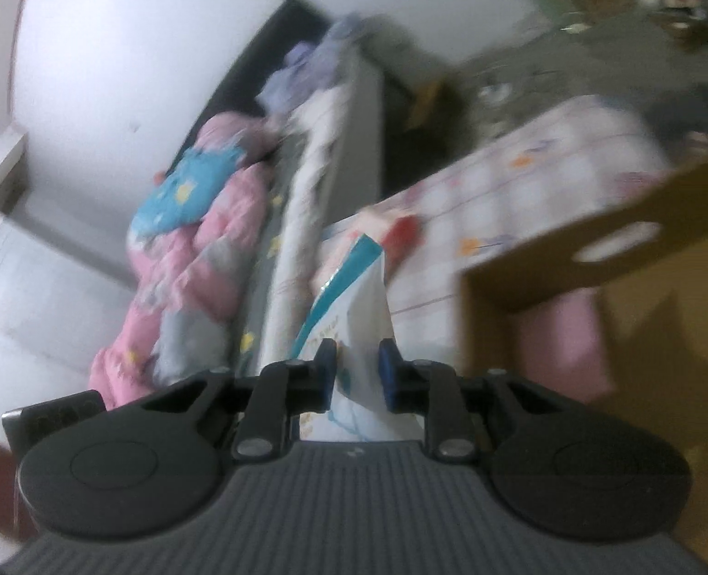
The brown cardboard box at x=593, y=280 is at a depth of 27 centimeters.
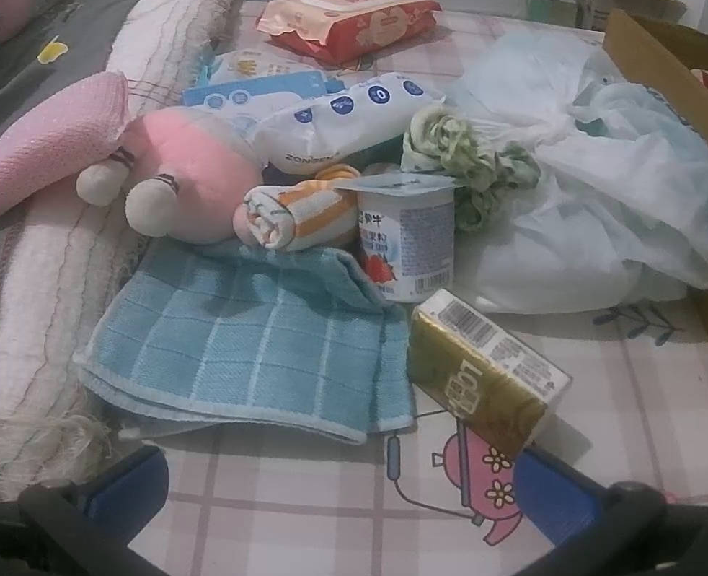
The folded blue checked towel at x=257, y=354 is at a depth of 25 centimeters.
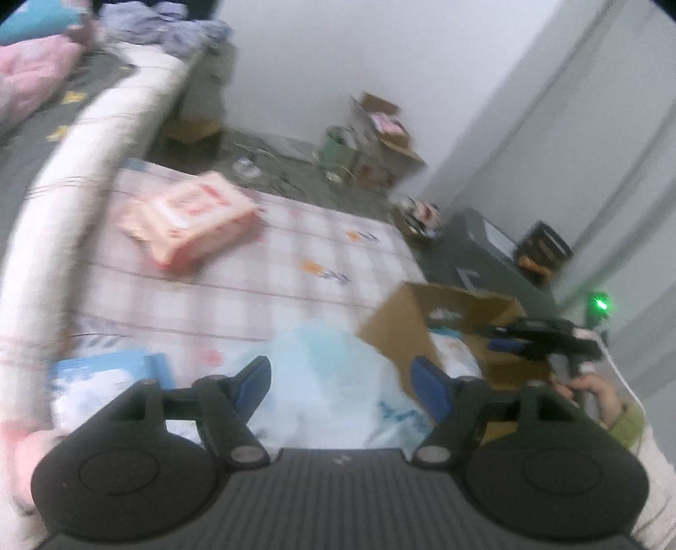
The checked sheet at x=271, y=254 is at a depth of 45 centimeters.
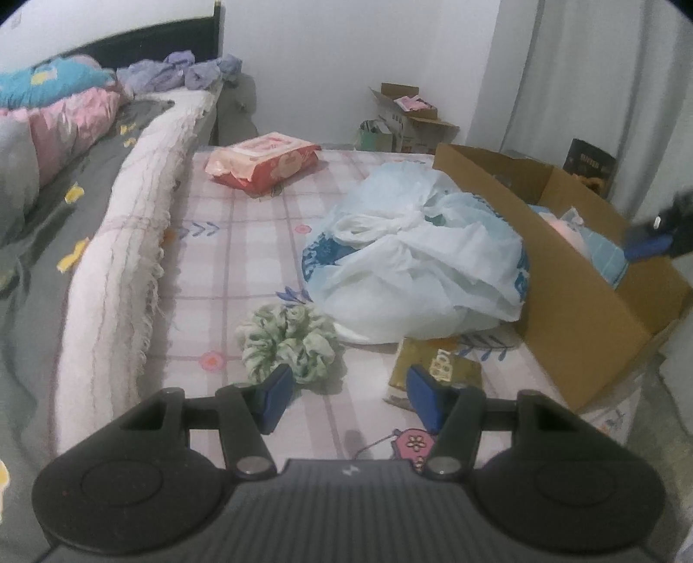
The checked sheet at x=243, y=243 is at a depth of 37 centimeters.
